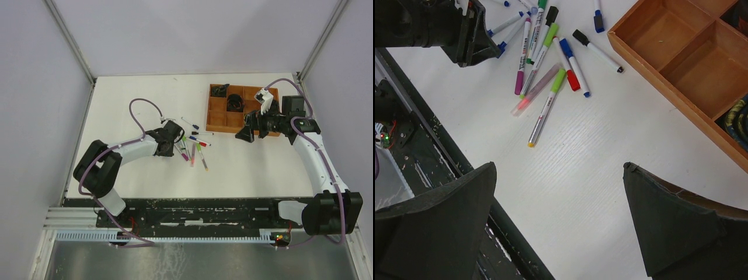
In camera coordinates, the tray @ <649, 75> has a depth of 290 mm.
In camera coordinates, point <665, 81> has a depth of 266 mm.
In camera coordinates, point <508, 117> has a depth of 414 mm.
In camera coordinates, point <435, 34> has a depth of 298 mm.
